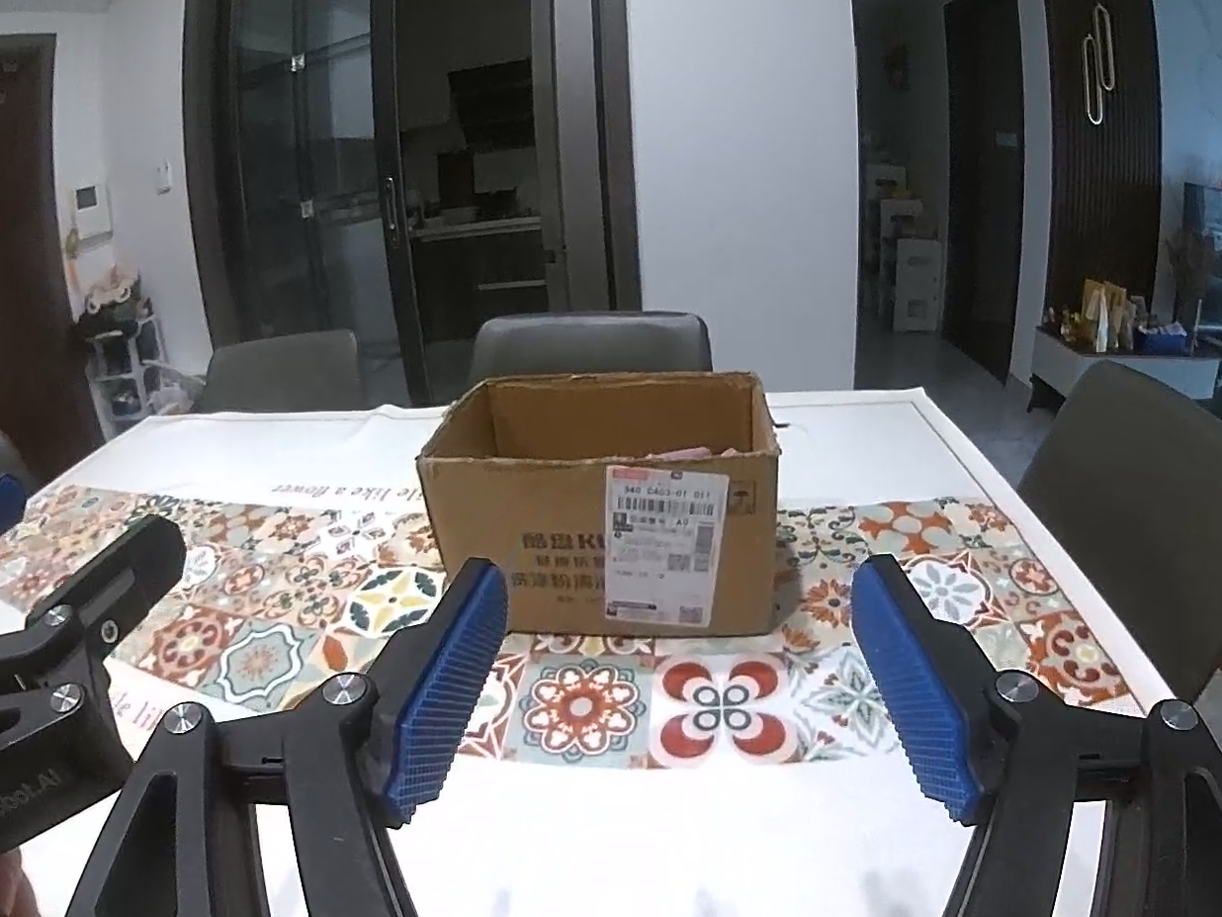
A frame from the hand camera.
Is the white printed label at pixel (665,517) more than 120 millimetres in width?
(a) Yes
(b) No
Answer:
b
